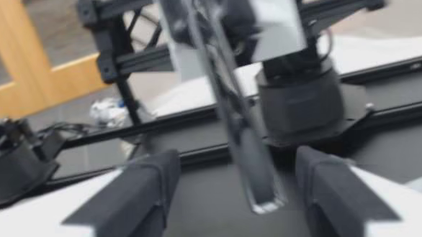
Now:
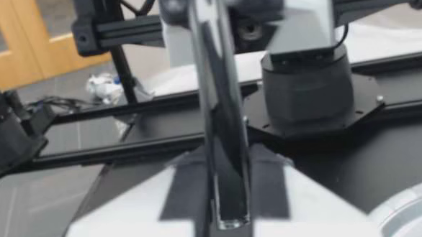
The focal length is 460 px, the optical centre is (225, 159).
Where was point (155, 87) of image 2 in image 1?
[157, 108]
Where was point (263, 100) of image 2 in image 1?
[260, 113]
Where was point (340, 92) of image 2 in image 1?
[331, 101]
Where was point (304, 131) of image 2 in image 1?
[300, 140]
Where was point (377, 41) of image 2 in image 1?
[366, 51]
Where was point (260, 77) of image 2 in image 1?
[255, 92]
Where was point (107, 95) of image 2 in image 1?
[111, 119]
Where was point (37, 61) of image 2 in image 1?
[41, 90]
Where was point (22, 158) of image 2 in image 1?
[36, 182]
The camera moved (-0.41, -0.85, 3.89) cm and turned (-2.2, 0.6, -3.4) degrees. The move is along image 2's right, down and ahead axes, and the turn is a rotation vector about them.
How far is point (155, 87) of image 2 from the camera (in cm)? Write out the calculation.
Match in image 1: (157, 108)
Lens distortion: small
Without the rotation = (157, 108) rotated by (2.2, -0.6, 3.4) degrees = (155, 86)
Disparity in y = 86 - 87 = -1 px, too small to triangulate
Depth by eye ≈ 89.4 cm
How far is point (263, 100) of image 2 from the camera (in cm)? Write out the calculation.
Match in image 1: (260, 113)
Lens distortion: small
Without the rotation = (260, 113) rotated by (2.2, -0.6, 3.4) degrees = (259, 97)
Disparity in x = 259 - 263 = -4 px, too small to triangulate
Depth by eye ≈ 71.0 cm
